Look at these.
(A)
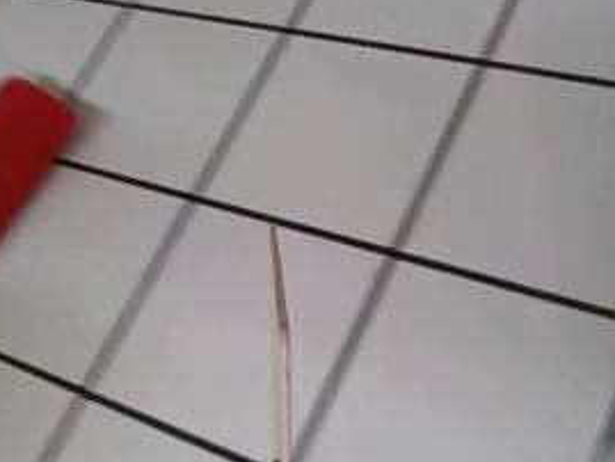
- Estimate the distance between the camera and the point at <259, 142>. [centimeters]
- Around 41.4 cm.
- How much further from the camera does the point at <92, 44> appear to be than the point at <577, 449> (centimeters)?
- Around 17.8 cm.
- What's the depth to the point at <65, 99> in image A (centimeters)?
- Around 46.7 cm.
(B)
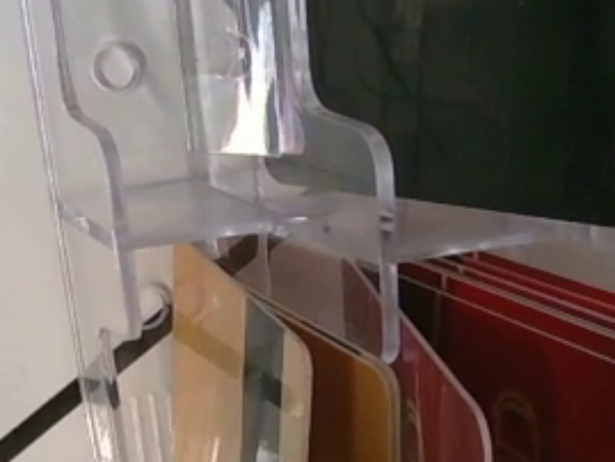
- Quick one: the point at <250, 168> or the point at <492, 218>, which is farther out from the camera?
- The point at <250, 168>.
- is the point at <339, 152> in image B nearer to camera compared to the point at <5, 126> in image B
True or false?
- True.
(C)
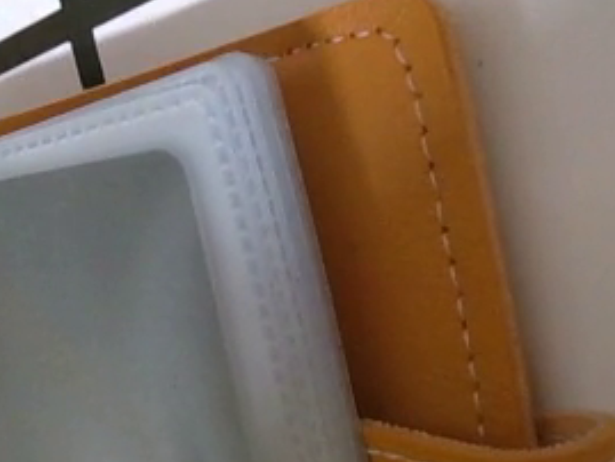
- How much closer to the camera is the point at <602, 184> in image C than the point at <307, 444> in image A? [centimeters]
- 25.2 cm.
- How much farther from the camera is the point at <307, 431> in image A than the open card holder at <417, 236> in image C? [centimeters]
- 25.4 cm.
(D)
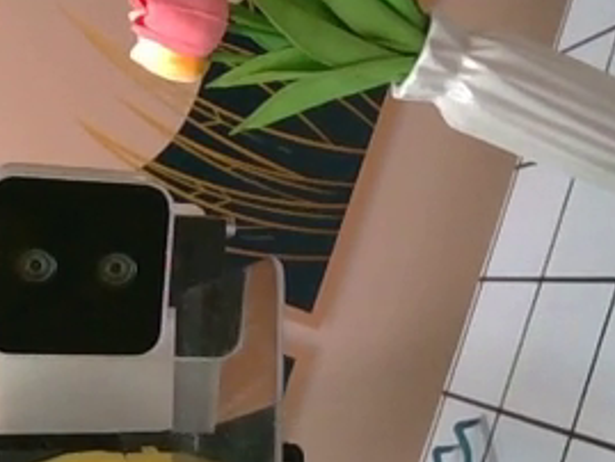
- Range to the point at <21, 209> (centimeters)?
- Around 19.9 cm.
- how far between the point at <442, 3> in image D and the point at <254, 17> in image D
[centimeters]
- Around 42.8 cm.
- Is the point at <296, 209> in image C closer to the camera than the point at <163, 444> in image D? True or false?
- True.
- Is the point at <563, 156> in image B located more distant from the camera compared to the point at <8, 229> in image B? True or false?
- False.
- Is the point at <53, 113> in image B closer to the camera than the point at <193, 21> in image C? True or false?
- False.
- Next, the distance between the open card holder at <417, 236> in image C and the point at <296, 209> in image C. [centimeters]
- Around 1.1 cm.
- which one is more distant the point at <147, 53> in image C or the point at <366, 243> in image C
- The point at <147, 53> in image C.
